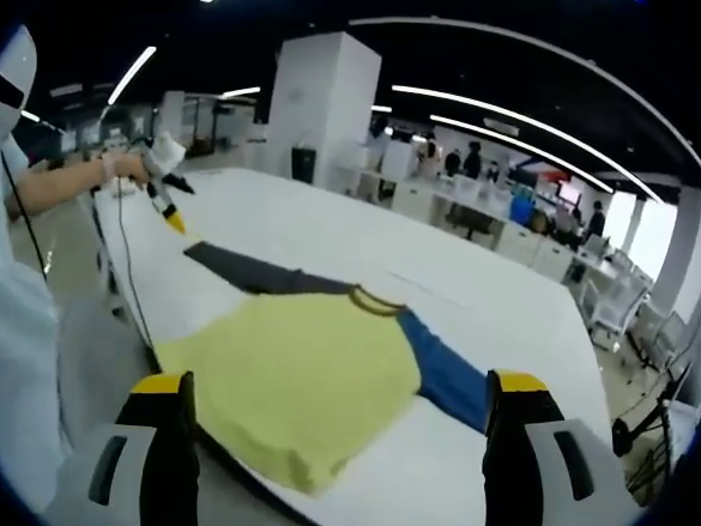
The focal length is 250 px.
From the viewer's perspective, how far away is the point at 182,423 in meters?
0.06

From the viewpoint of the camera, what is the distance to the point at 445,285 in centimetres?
68.3

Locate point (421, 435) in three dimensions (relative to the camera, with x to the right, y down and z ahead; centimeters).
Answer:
(10.1, 23.9, 28.4)

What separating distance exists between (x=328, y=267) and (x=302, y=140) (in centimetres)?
274.4

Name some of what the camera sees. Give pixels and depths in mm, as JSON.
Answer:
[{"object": "grey sleeve", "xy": [254, 274], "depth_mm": 553}, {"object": "white pillar", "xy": [327, 107], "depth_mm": 2562}, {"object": "blue sleeve", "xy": [445, 375], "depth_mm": 388}]

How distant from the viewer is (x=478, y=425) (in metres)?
0.29

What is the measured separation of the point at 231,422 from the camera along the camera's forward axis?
24.8cm

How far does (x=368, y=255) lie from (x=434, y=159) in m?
4.25

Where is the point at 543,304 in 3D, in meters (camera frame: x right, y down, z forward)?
(0.675, 0.145, 0.690)

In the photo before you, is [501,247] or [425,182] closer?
[501,247]

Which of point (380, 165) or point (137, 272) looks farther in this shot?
point (380, 165)

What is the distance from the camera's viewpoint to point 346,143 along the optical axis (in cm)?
307.0

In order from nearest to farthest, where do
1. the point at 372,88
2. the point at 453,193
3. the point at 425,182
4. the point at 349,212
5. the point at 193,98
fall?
1. the point at 349,212
2. the point at 453,193
3. the point at 425,182
4. the point at 372,88
5. the point at 193,98

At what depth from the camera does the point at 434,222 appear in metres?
2.75

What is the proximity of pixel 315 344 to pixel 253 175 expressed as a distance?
1.54 meters

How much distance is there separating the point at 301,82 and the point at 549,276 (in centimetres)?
357.7

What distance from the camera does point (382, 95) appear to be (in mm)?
5494

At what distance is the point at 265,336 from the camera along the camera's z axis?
0.40 meters
